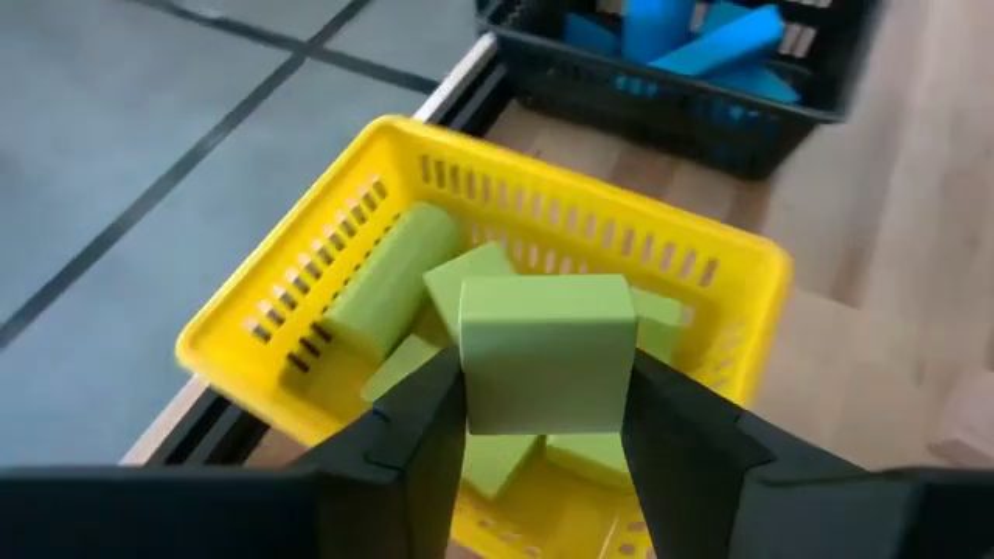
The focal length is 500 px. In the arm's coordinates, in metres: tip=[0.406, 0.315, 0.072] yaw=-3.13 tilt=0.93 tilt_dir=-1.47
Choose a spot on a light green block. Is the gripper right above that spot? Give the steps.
Light green block: at (544, 350)
Spot straight below the gripper: (547, 371)
Offset right in the image ≈ 0.000 m
Offset up in the image ≈ -0.005 m, ignoring height (the point only appears above the landing spot because of the viewpoint)
Image right, in the arm's axes = (cos(yaw), sin(yaw)) = (cos(-3.13), sin(-3.13)) = (-1.000, -0.012)
Image up, in the arm's axes = (-sin(yaw), cos(yaw)) = (0.012, -1.000)
Move = offset right × image right + offset up × image up = 0.000 × (-1.000, -0.012) + (-0.005) × (0.012, -1.000) = (0.000, 0.005) m
Target = tip + move = (0.406, 0.315) + (0.000, 0.005) = (0.406, 0.320) m
Distance to move = √(0.000² + 0.005²) = 0.005 m
Lined up (within 0.02 m)? 0.005 < 0.02, so yes
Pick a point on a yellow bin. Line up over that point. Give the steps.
Yellow bin: at (297, 280)
Spot straight below the gripper: (547, 371)
Offset right in the image ≈ -0.087 m
Offset up in the image ≈ 0.055 m
Image right, in the arm's axes = (cos(yaw), sin(yaw)) = (cos(-3.13), sin(-3.13)) = (-1.000, -0.012)
Image up, in the arm's axes = (-sin(yaw), cos(yaw)) = (0.012, -1.000)
Move = offset right × image right + offset up × image up = -0.087 × (-1.000, -0.012) + 0.055 × (0.012, -1.000) = (0.088, -0.054) m
Target = tip + move = (0.406, 0.315) + (0.088, -0.054) = (0.494, 0.261) m
Distance to move = √(0.088² + (-0.054)²) = 0.103 m
Lined up to begin with (within 0.02 m)? 0.103 ≥ 0.02, so no
